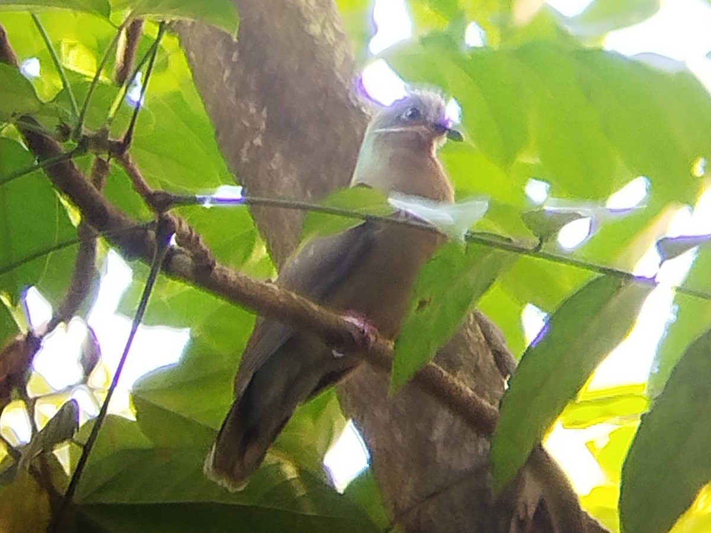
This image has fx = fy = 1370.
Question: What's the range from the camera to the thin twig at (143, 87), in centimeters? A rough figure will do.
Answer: around 93 cm

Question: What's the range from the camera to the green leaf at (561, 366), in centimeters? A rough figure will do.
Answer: around 85 cm

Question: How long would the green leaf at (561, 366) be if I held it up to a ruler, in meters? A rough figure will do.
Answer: around 0.15 m

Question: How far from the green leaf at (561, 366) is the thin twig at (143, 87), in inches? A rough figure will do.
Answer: around 13 in

